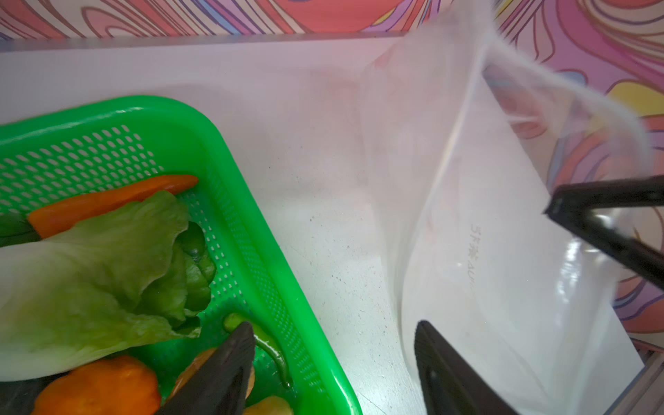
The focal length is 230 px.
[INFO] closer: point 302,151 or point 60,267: point 60,267
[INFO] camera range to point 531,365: 34.5 cm
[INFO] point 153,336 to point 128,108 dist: 18.5 cm
